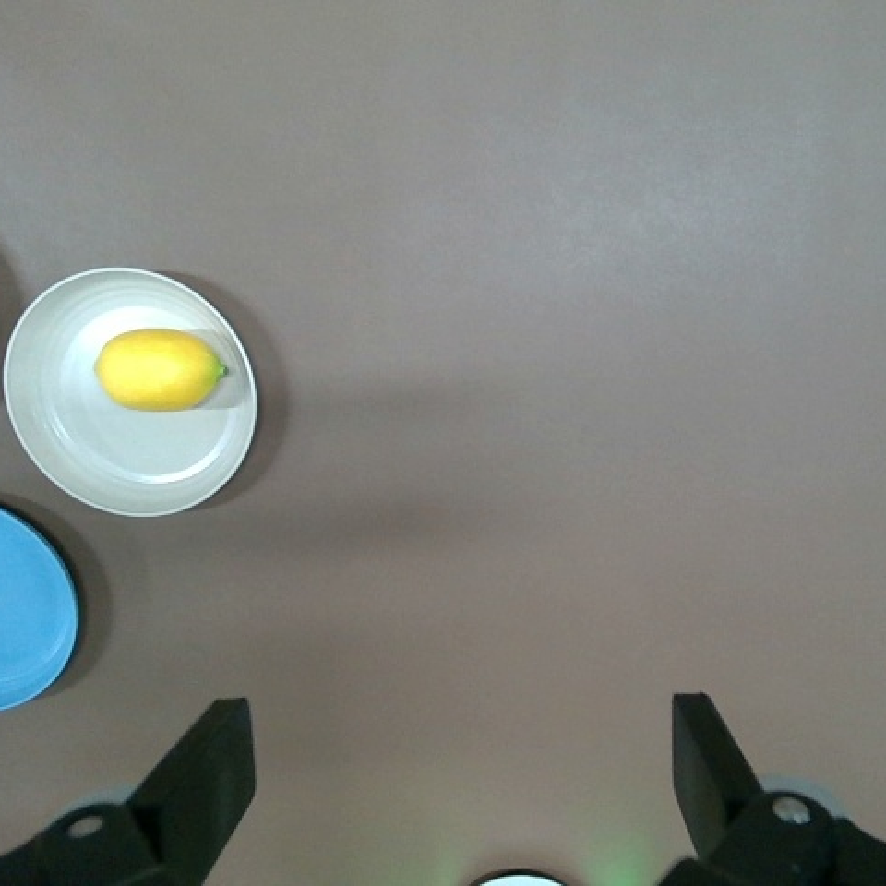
- Which half of the photo, right or left, would you crop off to get rid of the lemon?
= left
- Reading the photo right to left like a line of Arabic text, do you come to the lemon before or after the photo's centre?
= after
